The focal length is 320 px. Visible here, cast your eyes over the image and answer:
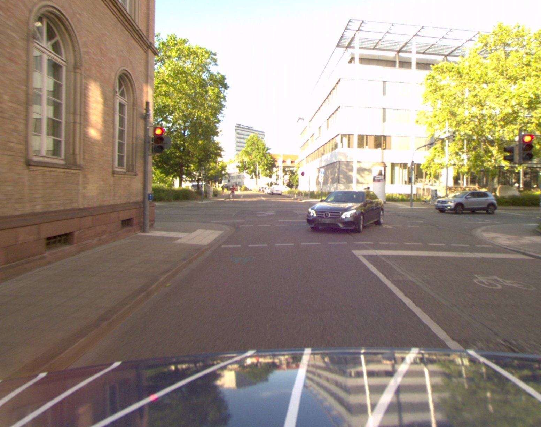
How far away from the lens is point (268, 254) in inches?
318

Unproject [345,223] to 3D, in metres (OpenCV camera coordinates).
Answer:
(2.59, 0.32, 10.39)

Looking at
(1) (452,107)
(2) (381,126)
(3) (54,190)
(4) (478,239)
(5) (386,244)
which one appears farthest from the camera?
(2) (381,126)

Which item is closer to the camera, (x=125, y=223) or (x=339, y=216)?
(x=125, y=223)

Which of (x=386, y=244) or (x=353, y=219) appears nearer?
(x=386, y=244)

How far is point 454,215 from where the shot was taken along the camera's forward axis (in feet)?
60.3

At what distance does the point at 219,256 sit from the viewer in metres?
8.05

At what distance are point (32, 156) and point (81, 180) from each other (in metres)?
1.21

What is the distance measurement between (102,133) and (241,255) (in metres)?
4.39

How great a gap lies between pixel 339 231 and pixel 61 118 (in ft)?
27.5

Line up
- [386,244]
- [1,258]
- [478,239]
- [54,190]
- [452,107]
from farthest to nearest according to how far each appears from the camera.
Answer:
[452,107] > [478,239] > [386,244] > [54,190] > [1,258]

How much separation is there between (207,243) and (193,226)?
408cm

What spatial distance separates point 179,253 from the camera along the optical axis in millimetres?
8005

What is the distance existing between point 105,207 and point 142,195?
236cm

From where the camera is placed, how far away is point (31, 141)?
19.8 ft

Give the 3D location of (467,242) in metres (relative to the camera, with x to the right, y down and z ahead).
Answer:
(6.32, 0.93, 9.49)

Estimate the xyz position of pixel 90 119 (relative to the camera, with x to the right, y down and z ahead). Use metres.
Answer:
(-3.88, -2.10, 7.40)

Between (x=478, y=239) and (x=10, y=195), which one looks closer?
(x=10, y=195)

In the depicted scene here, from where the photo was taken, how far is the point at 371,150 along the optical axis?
41586 millimetres

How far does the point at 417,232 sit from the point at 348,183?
3135 cm

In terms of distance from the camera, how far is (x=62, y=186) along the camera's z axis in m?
6.55

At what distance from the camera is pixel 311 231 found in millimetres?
11014

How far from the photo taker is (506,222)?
15.1 metres
